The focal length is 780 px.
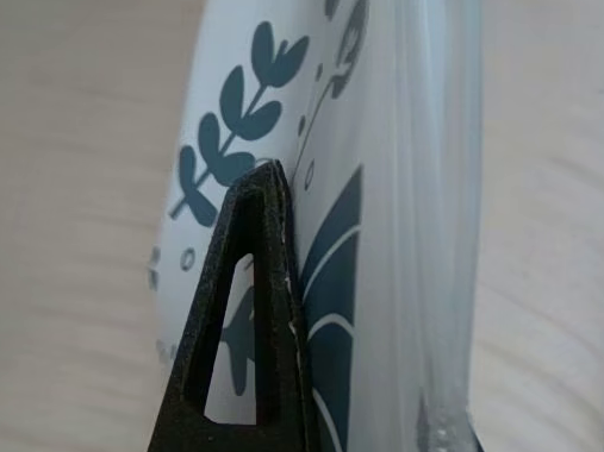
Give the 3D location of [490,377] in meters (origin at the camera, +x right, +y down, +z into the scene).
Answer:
(0.053, 0.043, 0.227)

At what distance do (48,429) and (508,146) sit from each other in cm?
17.0

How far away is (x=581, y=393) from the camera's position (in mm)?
230

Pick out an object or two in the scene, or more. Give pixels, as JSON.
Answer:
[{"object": "bag", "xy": [372, 76]}]

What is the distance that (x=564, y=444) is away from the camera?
0.223m

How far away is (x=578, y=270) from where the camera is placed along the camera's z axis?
24.6 centimetres

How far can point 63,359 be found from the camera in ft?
0.734

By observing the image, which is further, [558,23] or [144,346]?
[558,23]

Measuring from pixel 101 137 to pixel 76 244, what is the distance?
4.2 centimetres

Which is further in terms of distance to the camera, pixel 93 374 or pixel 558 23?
pixel 558 23

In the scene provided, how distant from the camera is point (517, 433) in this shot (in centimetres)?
22.1

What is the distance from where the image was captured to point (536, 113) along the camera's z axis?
27.1 centimetres

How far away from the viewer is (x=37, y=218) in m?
0.245

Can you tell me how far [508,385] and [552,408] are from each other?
13 millimetres

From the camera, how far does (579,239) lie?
0.821ft

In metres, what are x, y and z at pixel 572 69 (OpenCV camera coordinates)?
(0.093, -0.055, 0.280)
